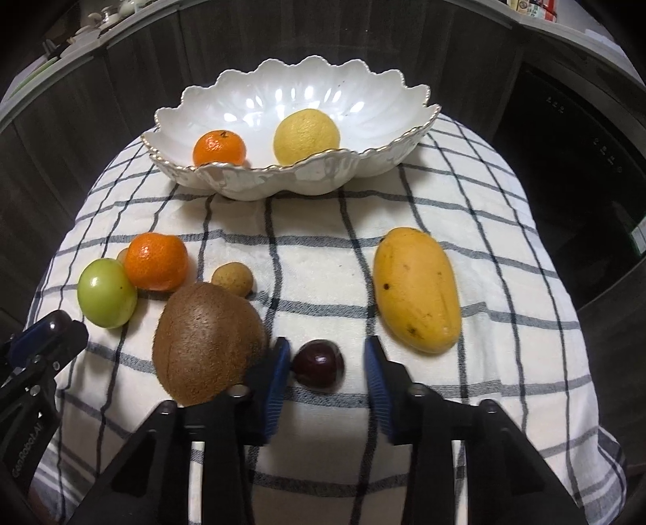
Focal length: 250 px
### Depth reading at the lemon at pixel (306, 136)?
around 6.3 inches

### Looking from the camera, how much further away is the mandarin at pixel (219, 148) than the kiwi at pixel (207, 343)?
around 3.0 inches

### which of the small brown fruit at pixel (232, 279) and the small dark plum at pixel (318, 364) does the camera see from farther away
the small brown fruit

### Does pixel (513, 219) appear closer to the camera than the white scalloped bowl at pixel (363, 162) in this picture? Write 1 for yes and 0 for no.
0

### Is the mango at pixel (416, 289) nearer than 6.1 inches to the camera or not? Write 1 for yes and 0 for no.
1

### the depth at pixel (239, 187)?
around 5.6 inches

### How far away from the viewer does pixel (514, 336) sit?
around 5.5 inches

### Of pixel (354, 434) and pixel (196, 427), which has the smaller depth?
pixel (196, 427)

